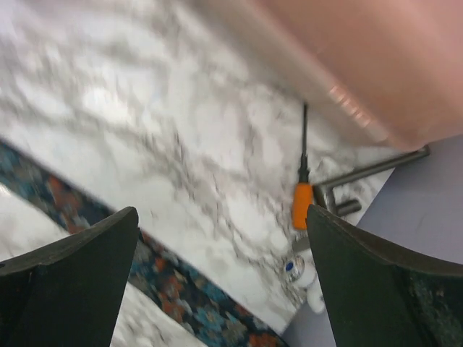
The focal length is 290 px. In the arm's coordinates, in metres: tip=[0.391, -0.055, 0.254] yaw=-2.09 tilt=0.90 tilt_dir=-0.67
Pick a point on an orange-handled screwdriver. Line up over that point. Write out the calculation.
Orange-handled screwdriver: pixel (303, 196)
Spot straight below the gripper: (197, 192)
Offset right in the picture: about 0.145 m
Offset up in the picture: about -0.008 m
Picture right, in the arm's axes = (cos(yaw), sin(yaw)) = (cos(-2.09), sin(-2.09)) = (-0.496, -0.868)
Picture up, in the arm's axes = (-sin(yaw), cos(yaw)) = (0.868, -0.496)
Move = offset right * picture right + offset up * picture up = 0.145 * (-0.496, -0.868) + (-0.008) * (0.868, -0.496) = (-0.079, -0.122) m
Goal = tip + move = (0.391, -0.055) + (-0.079, -0.122) = (0.312, -0.177) m
Distance to move = sqrt((-0.079)^2 + (-0.122)^2) = 0.145 m
Lined up to begin with (within 0.02 m)? 0.145 >= 0.02, so no
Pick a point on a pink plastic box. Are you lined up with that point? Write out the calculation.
Pink plastic box: pixel (362, 58)
Spot straight below the gripper: (197, 192)
Offset right in the picture: about 0.140 m
Offset up in the picture: about 0.125 m
Picture right, in the arm's axes = (cos(yaw), sin(yaw)) = (cos(-2.09), sin(-2.09)) = (-0.496, -0.868)
Picture up, in the arm's axes = (-sin(yaw), cos(yaw)) = (0.868, -0.496)
Move = offset right * picture right + offset up * picture up = 0.140 * (-0.496, -0.868) + 0.125 * (0.868, -0.496) = (0.039, -0.184) m
Goal = tip + move = (0.391, -0.055) + (0.039, -0.184) = (0.430, -0.239) m
Distance to move = sqrt(0.039^2 + (-0.184)^2) = 0.188 m
Lined up (within 0.02 m)? 0.188 >= 0.02, so no
